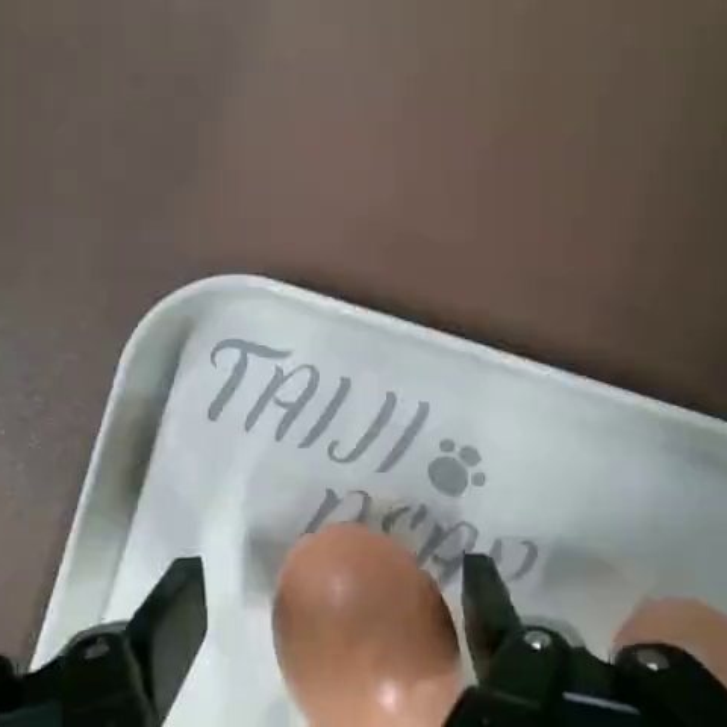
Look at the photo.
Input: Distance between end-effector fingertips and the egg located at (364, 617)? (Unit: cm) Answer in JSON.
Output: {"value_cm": 3}
